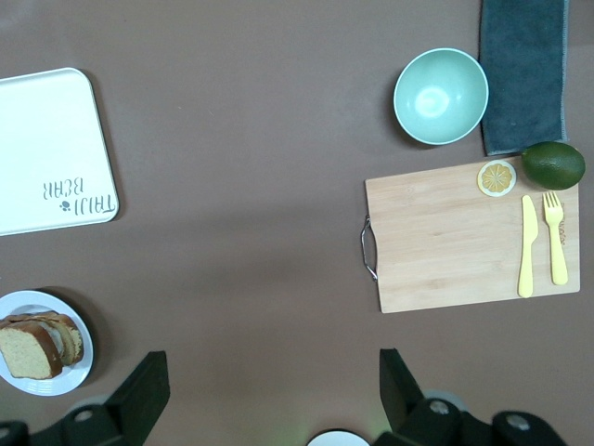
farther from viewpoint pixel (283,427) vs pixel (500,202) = pixel (283,427)
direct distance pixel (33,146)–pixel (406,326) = 73.7 centimeters
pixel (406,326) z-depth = 63.9 centimeters
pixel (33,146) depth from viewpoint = 63.3 centimeters
